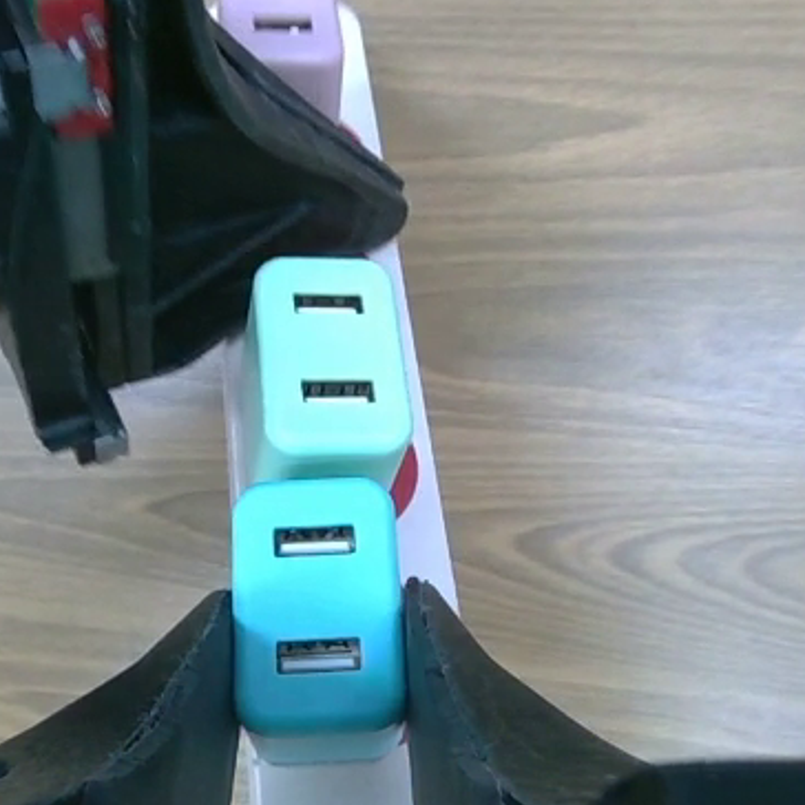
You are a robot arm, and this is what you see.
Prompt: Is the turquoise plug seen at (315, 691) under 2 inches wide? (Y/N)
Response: Y

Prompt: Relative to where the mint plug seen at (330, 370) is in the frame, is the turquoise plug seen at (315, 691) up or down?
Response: Down

